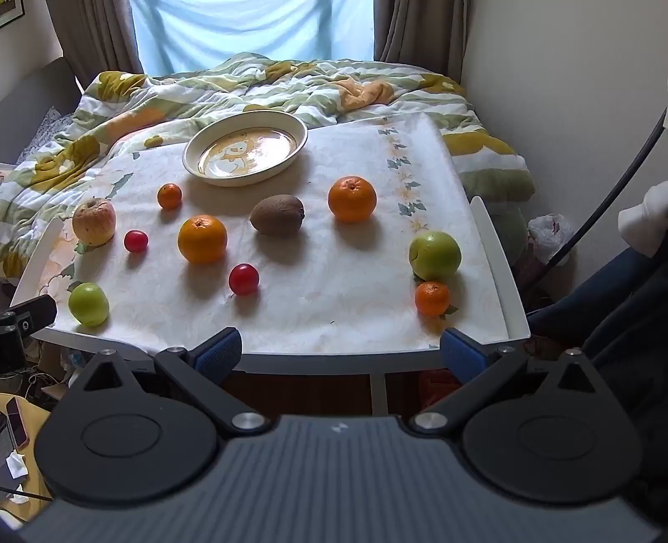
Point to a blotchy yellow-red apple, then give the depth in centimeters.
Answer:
[94,222], 31.6 centimeters

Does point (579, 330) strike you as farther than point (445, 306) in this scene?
Yes

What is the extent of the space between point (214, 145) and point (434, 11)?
1.30 m

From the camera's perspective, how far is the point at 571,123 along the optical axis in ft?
1.99

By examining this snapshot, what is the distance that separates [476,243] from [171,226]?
0.38 metres

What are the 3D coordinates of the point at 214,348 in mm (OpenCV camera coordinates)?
(-46, 34, 106)

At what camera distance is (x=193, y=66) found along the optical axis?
1341 mm

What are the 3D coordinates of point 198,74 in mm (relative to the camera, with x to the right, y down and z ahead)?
(-649, -848, 1163)

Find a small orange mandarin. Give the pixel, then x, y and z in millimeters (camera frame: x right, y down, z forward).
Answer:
(169, 195), at (-228, -84, 375)

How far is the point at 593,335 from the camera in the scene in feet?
1.04

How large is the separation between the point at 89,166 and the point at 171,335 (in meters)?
0.97

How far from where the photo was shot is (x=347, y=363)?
0.25 metres

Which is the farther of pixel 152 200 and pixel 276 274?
pixel 152 200

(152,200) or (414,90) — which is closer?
(152,200)

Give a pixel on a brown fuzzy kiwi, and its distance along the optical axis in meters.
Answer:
(277, 213), 0.333 meters

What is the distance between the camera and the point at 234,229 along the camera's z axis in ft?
1.20

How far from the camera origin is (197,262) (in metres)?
0.32

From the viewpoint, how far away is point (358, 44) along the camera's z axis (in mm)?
1363

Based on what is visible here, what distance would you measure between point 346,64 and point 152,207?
1129 mm

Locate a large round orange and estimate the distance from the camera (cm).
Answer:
(352,199), 34.3 cm

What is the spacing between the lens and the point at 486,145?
2.047ft
